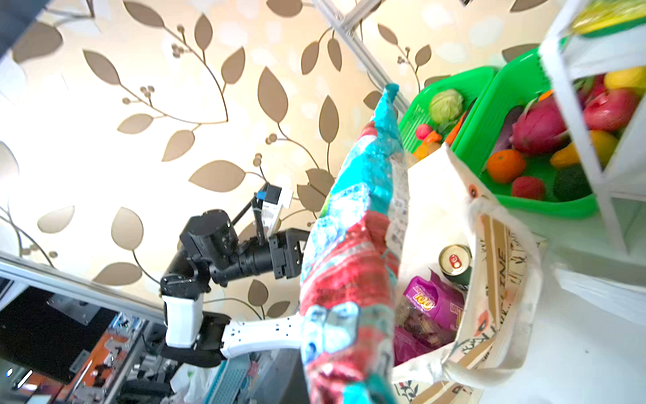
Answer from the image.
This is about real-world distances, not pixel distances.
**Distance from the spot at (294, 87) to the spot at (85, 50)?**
19.9 in

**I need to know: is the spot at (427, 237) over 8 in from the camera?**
Yes

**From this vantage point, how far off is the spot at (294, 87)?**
29.6 in

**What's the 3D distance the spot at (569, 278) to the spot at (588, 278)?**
0.7 in

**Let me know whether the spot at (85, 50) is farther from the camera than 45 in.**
No

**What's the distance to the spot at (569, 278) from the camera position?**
11.8 in

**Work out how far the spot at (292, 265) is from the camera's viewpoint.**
14.3 in

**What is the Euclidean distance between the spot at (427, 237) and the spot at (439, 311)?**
6.1 in

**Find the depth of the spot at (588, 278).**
11.3 in

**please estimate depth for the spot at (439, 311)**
14.2 in

